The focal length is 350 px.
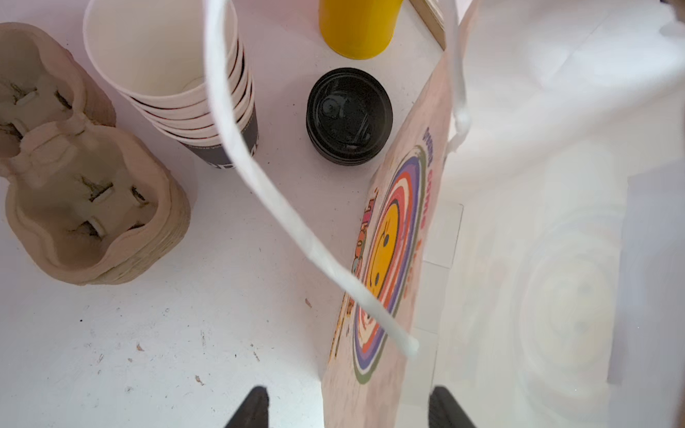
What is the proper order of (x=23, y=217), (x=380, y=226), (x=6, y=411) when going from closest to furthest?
(x=380, y=226) → (x=23, y=217) → (x=6, y=411)

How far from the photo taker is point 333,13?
367 mm

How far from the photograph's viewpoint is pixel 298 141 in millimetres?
389

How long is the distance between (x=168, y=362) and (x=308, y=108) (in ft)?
0.89

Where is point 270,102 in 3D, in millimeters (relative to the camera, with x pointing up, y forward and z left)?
(119, 395, 81)

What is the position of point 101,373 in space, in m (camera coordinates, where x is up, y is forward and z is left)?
(-0.140, 0.328, 0.226)

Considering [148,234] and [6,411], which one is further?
[6,411]

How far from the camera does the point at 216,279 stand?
35.3 cm

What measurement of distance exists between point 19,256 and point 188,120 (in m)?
0.25

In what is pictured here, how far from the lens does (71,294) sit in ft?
1.11

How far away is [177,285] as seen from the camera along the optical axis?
13.72 inches

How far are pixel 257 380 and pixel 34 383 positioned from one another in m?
0.20

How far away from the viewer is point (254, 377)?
339 millimetres

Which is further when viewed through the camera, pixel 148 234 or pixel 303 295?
pixel 303 295

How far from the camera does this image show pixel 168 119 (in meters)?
0.23

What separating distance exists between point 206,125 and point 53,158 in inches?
5.22

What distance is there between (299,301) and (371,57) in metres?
0.28

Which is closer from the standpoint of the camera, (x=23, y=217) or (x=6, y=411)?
(x=23, y=217)

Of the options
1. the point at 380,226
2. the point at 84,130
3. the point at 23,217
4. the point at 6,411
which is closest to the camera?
the point at 380,226

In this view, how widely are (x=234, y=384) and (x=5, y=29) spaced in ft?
1.13

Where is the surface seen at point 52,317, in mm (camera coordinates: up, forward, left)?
(-92, 333, 274)

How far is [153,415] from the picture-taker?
1.067 ft

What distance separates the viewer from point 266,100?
0.40 m
